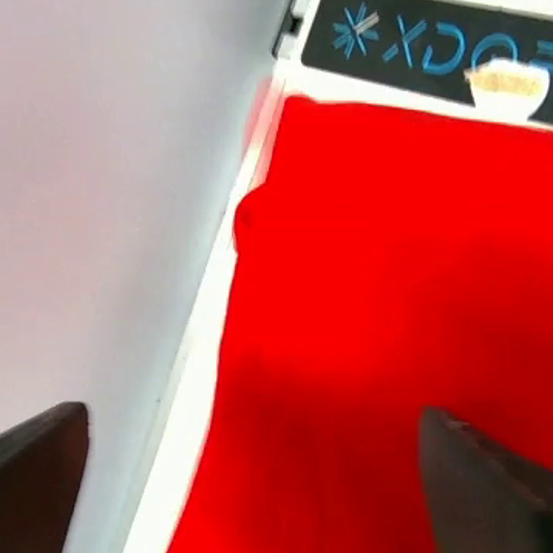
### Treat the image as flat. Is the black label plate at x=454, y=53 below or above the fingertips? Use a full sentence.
The black label plate at x=454, y=53 appears above the fingertips in the image.

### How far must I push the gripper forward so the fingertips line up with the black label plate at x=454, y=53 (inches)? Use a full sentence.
Projected onto the approach axis, the distance from the fingertips to the black label plate at x=454, y=53 comes to 5.9 inches.

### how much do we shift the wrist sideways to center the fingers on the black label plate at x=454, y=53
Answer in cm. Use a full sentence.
The left/right displacement of the black label plate at x=454, y=53 relative to the tool tip is 7.3 centimetres right.

